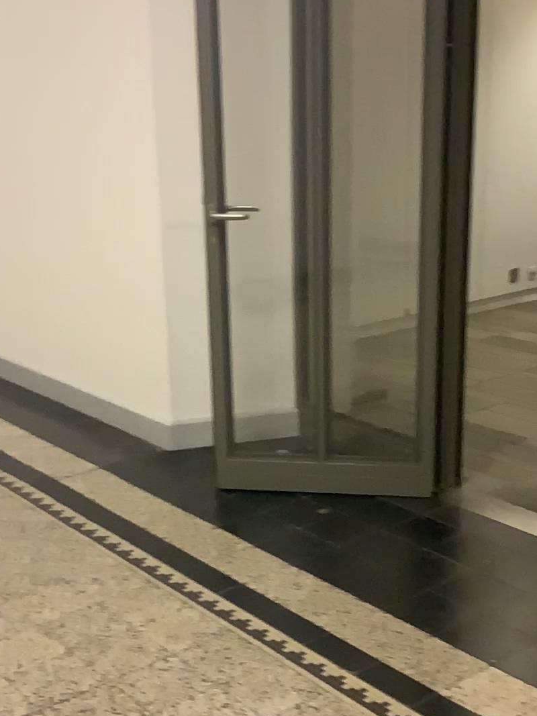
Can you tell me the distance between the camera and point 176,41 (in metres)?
4.09

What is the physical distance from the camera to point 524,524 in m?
3.68

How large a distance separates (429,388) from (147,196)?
138cm

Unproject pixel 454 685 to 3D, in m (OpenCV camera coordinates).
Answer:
(0.47, 0.83, 2.70)

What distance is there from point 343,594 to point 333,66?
5.65 ft

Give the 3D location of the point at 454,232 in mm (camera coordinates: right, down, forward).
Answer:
(640, -432, 3754)

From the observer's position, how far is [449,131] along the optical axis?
3627mm

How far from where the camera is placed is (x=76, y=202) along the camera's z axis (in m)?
4.76

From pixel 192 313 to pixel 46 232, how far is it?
102 centimetres

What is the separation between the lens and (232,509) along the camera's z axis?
12.6ft

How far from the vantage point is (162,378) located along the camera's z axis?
449cm

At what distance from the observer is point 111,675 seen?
277 cm

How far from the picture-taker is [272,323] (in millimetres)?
4455

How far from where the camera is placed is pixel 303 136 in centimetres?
382

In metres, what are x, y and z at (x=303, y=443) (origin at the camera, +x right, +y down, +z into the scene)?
(0.13, 0.33, 4.11)
